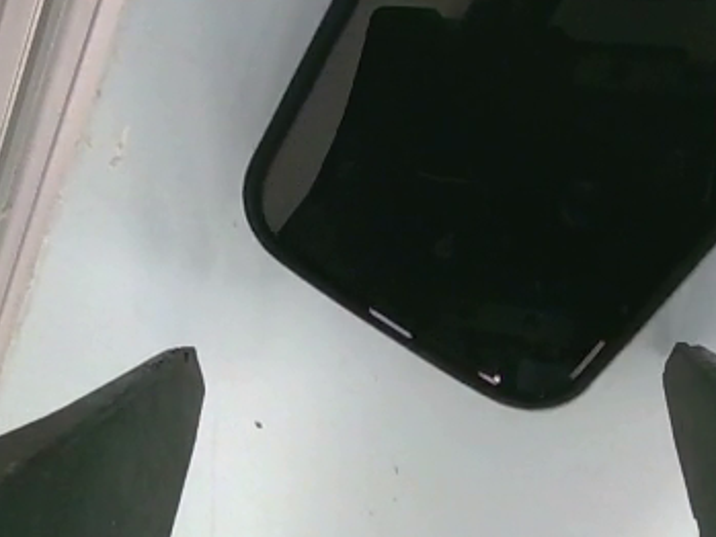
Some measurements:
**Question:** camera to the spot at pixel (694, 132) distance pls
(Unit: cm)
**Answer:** From the look of it, the spot at pixel (694, 132) is 12.3 centimeters from the camera.

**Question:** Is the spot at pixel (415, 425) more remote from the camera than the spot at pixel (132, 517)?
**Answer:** yes

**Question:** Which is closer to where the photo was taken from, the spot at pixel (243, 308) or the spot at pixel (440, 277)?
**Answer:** Between the spot at pixel (440, 277) and the spot at pixel (243, 308), the nearer to the camera turns out to be the spot at pixel (440, 277).

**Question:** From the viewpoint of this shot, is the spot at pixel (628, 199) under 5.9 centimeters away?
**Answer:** no

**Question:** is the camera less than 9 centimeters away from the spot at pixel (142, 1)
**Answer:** no

